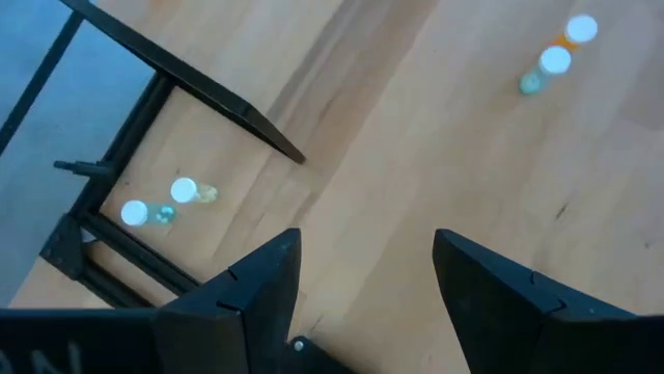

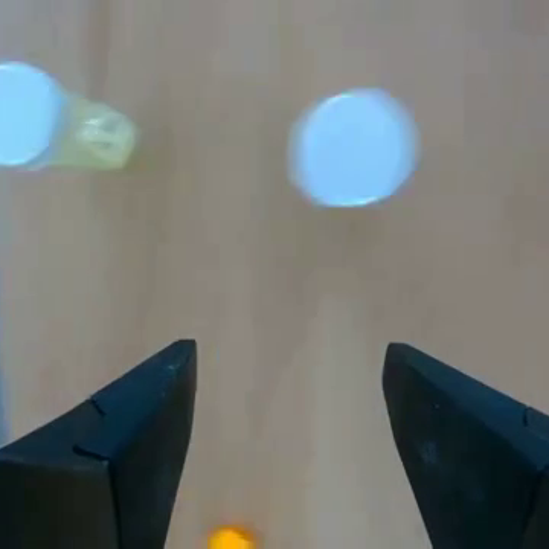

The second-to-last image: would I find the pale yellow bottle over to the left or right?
left

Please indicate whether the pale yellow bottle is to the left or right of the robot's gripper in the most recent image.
left

